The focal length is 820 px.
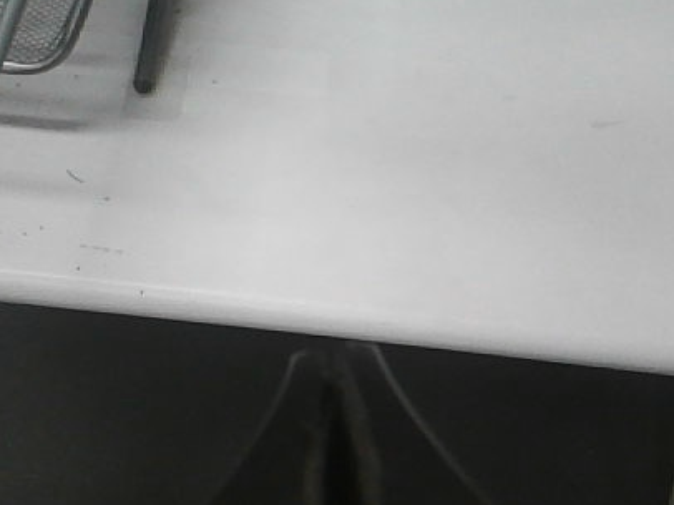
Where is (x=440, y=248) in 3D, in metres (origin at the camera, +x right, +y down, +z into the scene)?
(0.050, -0.002, 0.393)

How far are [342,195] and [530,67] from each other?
13.1cm

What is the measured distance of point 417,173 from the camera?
16.12 inches

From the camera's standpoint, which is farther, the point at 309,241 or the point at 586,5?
the point at 586,5

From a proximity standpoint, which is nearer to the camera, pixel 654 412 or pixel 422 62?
pixel 422 62

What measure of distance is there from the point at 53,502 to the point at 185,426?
0.600ft

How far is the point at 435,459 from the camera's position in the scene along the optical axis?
8.4cm

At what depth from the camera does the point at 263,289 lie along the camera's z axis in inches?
14.97

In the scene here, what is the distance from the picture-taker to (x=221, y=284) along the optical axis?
0.380m

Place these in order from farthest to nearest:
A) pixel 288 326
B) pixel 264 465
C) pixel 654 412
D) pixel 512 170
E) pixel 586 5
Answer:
1. pixel 654 412
2. pixel 586 5
3. pixel 512 170
4. pixel 288 326
5. pixel 264 465

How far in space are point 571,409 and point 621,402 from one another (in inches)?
2.43

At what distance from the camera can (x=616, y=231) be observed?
0.402 m

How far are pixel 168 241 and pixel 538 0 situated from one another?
25.1 centimetres

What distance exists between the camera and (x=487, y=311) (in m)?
0.381

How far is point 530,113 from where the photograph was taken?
0.428 metres

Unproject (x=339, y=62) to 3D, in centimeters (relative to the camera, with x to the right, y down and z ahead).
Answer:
(0.1, -10.3, 43.7)

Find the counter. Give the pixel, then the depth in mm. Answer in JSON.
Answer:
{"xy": [498, 58], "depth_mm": 443}

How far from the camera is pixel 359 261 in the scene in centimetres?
38.8
